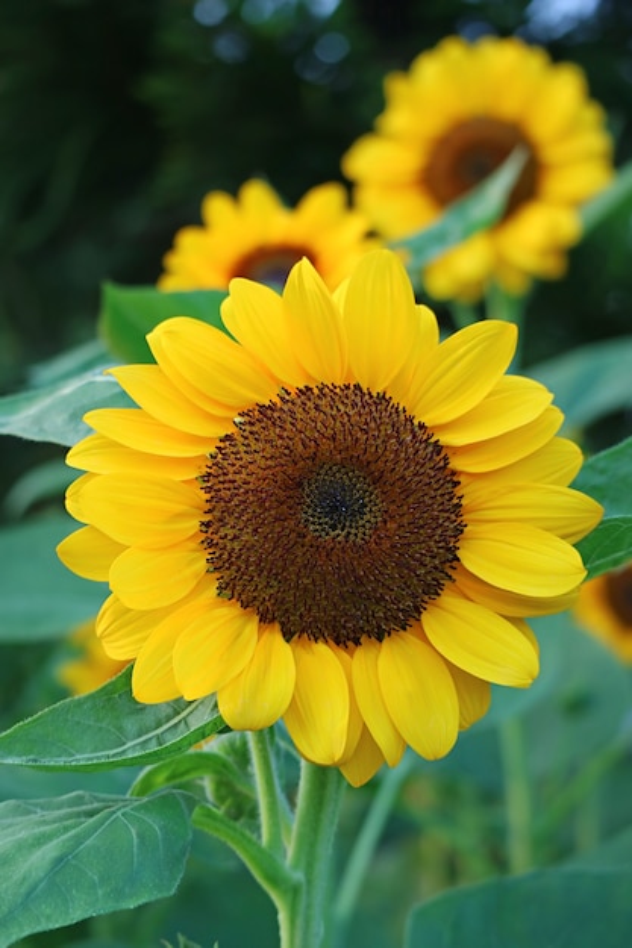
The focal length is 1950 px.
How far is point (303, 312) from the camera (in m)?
0.522
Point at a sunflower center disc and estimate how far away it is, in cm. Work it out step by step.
Pixel: (331, 515)
Endpoints: (219, 442), (443, 585)
Apparent size = √((443 − 219)² + (585 − 442)²) = 266 px
True size ≈ 7.3 cm
Depth = focal length × true size / apparent size = 1950 × 7.3 / 266 = 53.5 cm
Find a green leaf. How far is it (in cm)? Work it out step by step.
Pixel: (464, 215)
Endpoints: (406, 264), (525, 159)
Apparent size = √((525 − 406)² + (264 − 159)²) = 159 px
True size ≈ 6.9 cm
Depth = focal length × true size / apparent size = 1950 × 6.9 / 159 = 84.6 cm
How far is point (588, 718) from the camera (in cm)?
99.2
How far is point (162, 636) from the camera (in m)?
0.513
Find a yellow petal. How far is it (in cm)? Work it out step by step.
Pixel: (379, 318)
Endpoints: (376, 391), (382, 250)
Apparent size = √((382 − 376)² + (391 − 250)²) = 141 px
True size ≈ 3.8 cm
Depth = focal length × true size / apparent size = 1950 × 3.8 / 141 = 52.6 cm
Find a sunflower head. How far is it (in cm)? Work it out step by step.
Pixel: (328, 518)
Endpoints: (68, 459), (582, 568)
Apparent size = √((582 − 68)² + (568 − 459)²) = 525 px
True size ≈ 14.2 cm
Depth = focal length × true size / apparent size = 1950 × 14.2 / 525 = 52.7 cm
